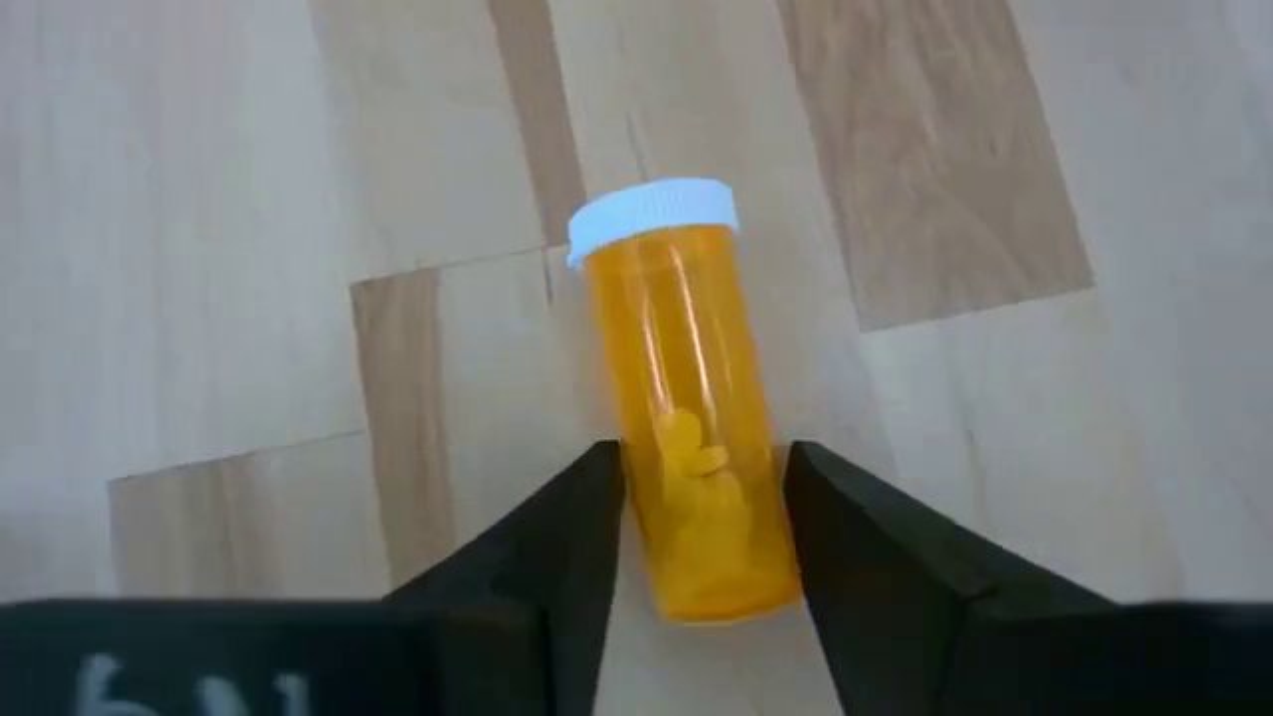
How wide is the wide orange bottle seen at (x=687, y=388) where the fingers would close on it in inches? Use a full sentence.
The width across the wide orange bottle seen at (x=687, y=388) works out to 0.8 inches.
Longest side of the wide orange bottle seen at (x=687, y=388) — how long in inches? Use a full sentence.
The overall length of the wide orange bottle seen at (x=687, y=388) works out to 2.4 inches.
